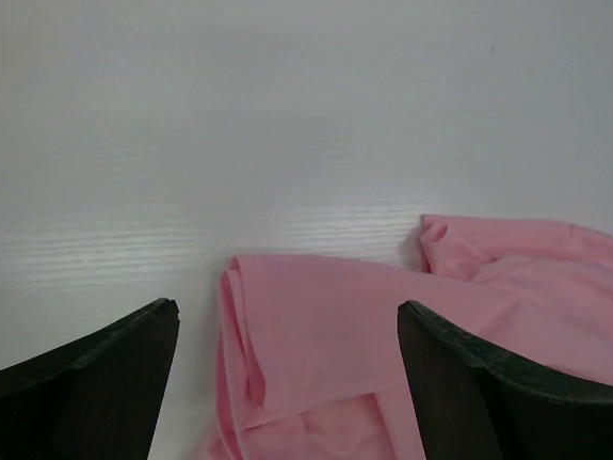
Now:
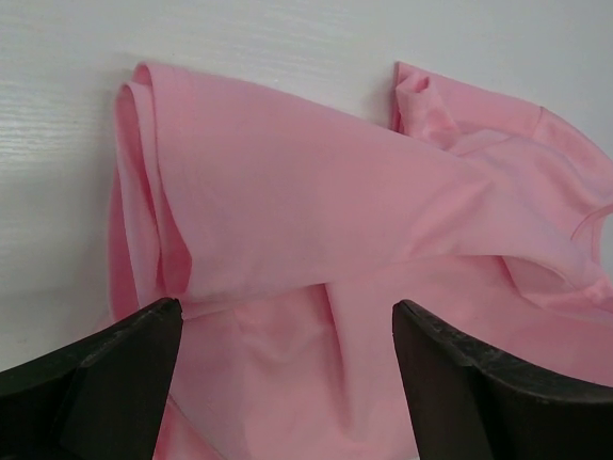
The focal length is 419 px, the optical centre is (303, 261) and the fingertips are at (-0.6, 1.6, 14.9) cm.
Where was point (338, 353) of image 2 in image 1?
[390, 448]
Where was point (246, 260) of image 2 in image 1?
[306, 378]
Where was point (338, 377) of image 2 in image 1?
out of view
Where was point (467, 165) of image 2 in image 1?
[491, 289]
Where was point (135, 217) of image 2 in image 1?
[231, 358]
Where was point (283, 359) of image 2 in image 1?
[344, 453]
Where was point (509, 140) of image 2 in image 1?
[533, 261]
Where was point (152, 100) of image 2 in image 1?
[240, 280]
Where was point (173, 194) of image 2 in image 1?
[254, 338]
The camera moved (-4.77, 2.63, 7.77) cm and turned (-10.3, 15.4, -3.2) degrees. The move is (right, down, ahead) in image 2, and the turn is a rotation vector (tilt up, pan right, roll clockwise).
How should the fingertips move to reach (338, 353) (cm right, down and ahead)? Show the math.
Same point in image 1: (390, 448)
Lens distortion: small
With the camera's turn undone = (390, 448) rotated by (10.3, -15.4, 3.2) degrees = (266, 362)
Parallax in x = 266 - 338 = -72 px
Pixels from centre = 266 - 303 = -37 px
Depth = (focal length * move right - pixels from centre * move ahead) / parallax = (419 * (-4.77) - (-37) * 7.77) / (-72) = (-1998.63 - (-287.49)) / (-72) = -1711.14 / (-72) = 23.8 cm
Right of the camera = (x - centre x) * depth / focal length = (338 - 303) * 23.8 / 419 = 2.0 cm
Down from the camera = (y - centre y) * depth / focal length = (353 - 261) * 23.8 / 419 = 5.2 cm
Offset = (right, down, depth) - fingertips = (2.0, 5.2, 23.8) - (-0.6, 1.6, 14.9) = (2.6, 3.6, 8.9) cm
Would closing now pinch that exact spot? no
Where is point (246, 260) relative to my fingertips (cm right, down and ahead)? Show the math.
Same point in image 1: (306, 378)
Lens distortion: small
With the camera's turn undone = (306, 378) rotated by (10.3, -15.4, 3.2) degrees = (188, 299)
Parallax in x = 188 - 246 = -58 px
Pixels from centre = 188 - 303 = -115 px
Depth = (focal length * move right - pixels from centre * move ahead) / parallax = (419 * (-4.77) - (-115) * 7.77) / (-58) = (-1998.63 - (-893.55)) / (-58) = -1105.08 / (-58) = 19.1 cm
Right of the camera = (x - centre x) * depth / focal length = (246 - 303) * 19.1 / 419 = -2.6 cm
Down from the camera = (y - centre y) * depth / focal length = (260 - 261) * 19.1 / 419 = 0.0 cm
Offset = (right, down, depth) - fingertips = (-2.6, 0.0, 19.1) - (-0.6, 1.6, 14.9) = (-2.0, -1.6, 4.2) cm
Would closing now pinch that exact spot? no
